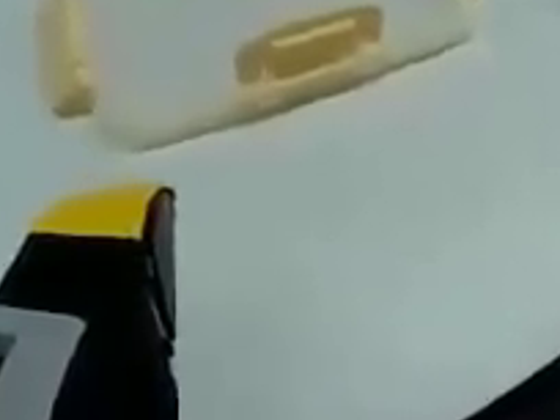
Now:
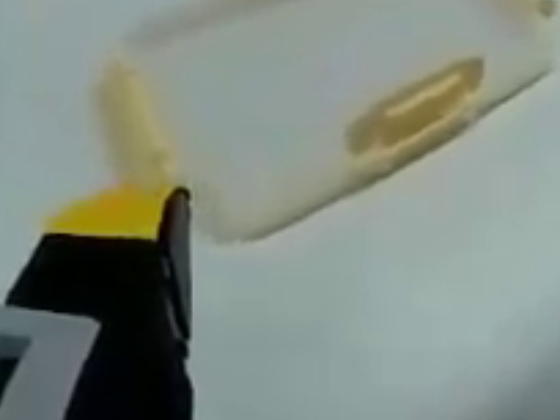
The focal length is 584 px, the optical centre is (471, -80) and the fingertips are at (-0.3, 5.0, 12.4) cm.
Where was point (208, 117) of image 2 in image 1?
[129, 41]
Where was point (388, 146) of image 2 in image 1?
[277, 80]
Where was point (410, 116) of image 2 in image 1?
[298, 51]
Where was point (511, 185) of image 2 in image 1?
[399, 138]
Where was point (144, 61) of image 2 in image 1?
out of view
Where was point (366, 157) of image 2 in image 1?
[255, 88]
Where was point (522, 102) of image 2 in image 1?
[433, 66]
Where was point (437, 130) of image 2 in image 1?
[332, 75]
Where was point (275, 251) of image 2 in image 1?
[161, 163]
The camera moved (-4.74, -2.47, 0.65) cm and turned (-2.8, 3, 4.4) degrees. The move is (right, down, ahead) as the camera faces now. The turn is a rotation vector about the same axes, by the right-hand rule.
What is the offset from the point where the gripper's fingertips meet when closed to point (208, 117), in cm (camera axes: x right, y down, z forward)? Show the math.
Same point in image 1: (129, 41)
Lens distortion: too large to triangulate
Depth by eye ≈ 20.1 cm
Right of the camera ≈ -10.2 cm
Down from the camera ≈ 7.6 cm
Offset = (right, down, depth) - fingertips = (-10.2, 7.6, 20.1) - (-0.3, 5.0, 12.4) = (-9.9, 2.6, 7.7) cm
Would the fingertips close on that exact spot? no
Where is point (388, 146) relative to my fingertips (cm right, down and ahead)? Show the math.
Same point in image 1: (277, 80)
Lens distortion: significant, but it mostly cancels in the depth
With the camera's turn undone = (277, 80) rotated by (2.8, -3, -4.4) degrees = (257, 68)
Parallax in x = 257 - 388 = -131 px
Pixels from centre = 257 - 471 = -214 px
Depth = (focal length * move right - pixels from centre * move ahead) / parallax = (584 * (-4.74) - (-214) * 0.65) / (-131) = (-2768.16 - (-139.1)) / (-131) = -2629.06 / (-131) = 20.1 cm
Right of the camera ≈ -3.0 cm
Down from the camera ≈ 8.3 cm
Offset = (right, down, depth) - fingertips = (-3.0, 8.3, 20.1) - (-0.3, 5.0, 12.4) = (-2.7, 3.3, 7.7) cm
Would the fingertips close on that exact spot? no
